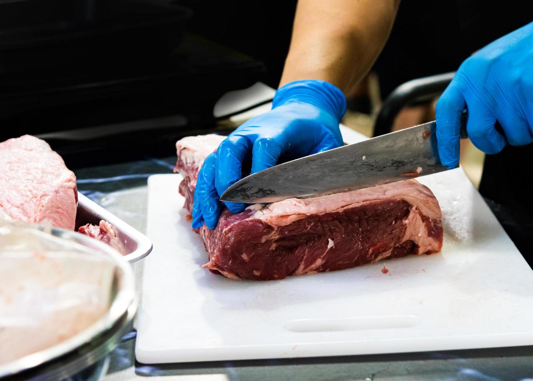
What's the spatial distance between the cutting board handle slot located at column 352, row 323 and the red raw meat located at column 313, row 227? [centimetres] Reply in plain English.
Straight line: 8.9 centimetres.
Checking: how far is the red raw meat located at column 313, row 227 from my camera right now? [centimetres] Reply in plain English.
The red raw meat located at column 313, row 227 sits about 66.2 centimetres away.
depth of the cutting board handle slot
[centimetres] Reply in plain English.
Roughly 61.6 centimetres from the viewpoint.
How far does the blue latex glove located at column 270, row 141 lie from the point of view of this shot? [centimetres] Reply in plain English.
The blue latex glove located at column 270, row 141 sits about 66.7 centimetres away.
